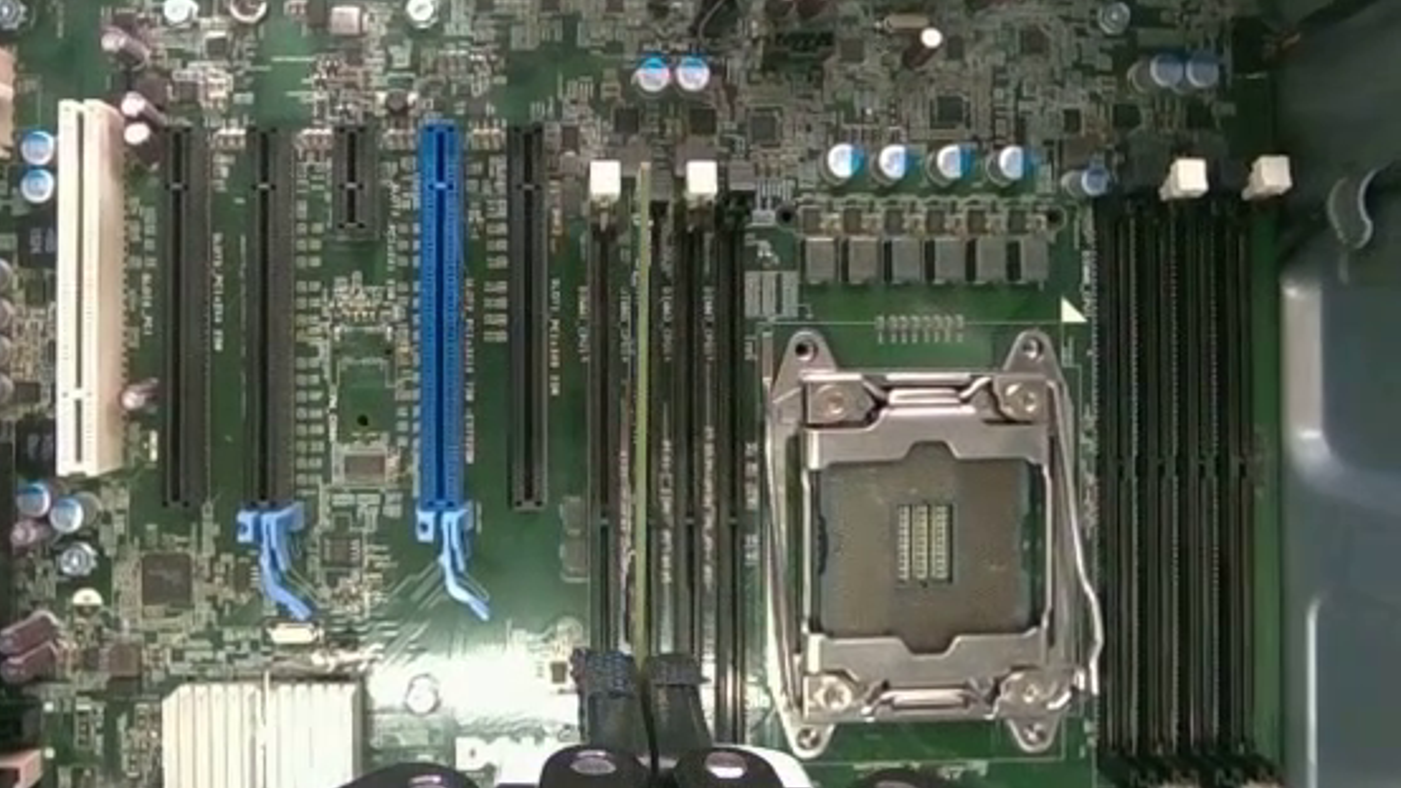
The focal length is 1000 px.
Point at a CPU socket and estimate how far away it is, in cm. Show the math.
Pixel: (925, 543)
Edge pixels: (928, 370), (936, 720)
Size in the image = sqrt((936 - 928)^2 + (720 - 370)^2) = 350 px
True size ≈ 8.5 cm
Depth = focal length * true size / size in the image = 1000 * 8.5 / 350 = 24.3 cm
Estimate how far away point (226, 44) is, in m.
0.243
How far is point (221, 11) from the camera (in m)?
0.244
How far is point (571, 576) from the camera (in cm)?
24.3
